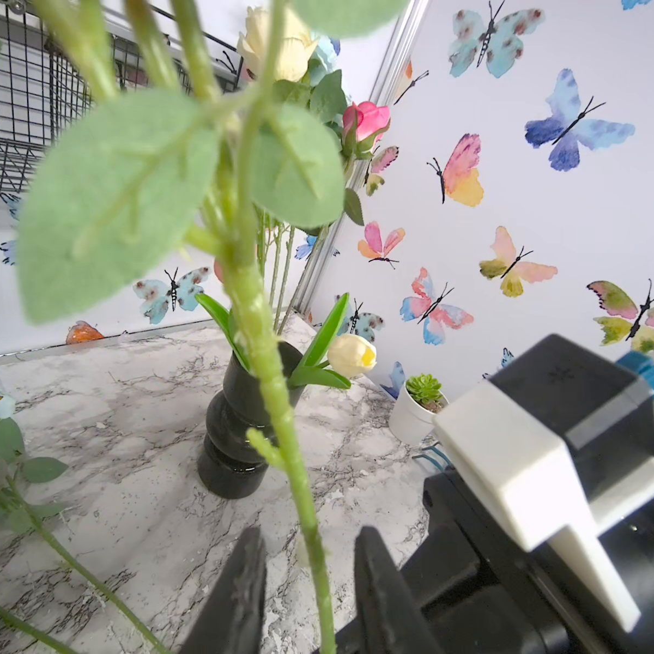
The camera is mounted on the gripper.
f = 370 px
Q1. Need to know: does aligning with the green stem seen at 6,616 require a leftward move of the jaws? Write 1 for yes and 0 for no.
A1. 1

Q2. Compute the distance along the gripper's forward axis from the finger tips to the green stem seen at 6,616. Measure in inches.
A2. 4.3 in along the approach axis.

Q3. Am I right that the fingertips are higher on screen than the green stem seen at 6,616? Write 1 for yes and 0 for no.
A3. 1.

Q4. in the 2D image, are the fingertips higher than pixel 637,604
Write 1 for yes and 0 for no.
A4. 1.

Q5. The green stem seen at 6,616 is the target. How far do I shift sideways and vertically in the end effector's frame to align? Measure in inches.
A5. Move the gripper 9.7 in left and 9.6 in down.

